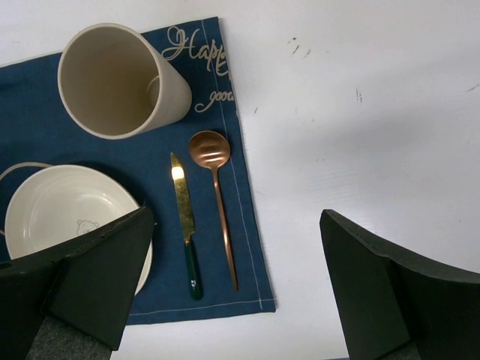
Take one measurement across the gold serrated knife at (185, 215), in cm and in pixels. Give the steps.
Real size ≈ 19.2 cm
Endpoints: (176, 156), (198, 299)
Size in the image = √((198 - 176)² + (299 - 156)²) = 145 px
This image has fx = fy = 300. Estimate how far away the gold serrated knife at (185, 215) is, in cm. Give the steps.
Distance = focal length · real size / size in the image = 300 · 19.2 / 145 = 39.7 cm
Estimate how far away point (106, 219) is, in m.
0.382
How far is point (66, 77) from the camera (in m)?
0.235
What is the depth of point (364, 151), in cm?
34.2
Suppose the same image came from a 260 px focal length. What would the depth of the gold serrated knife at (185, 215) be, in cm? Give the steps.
Distance = focal length · real size / size in the image = 260 · 19.2 / 145 = 34.4 cm
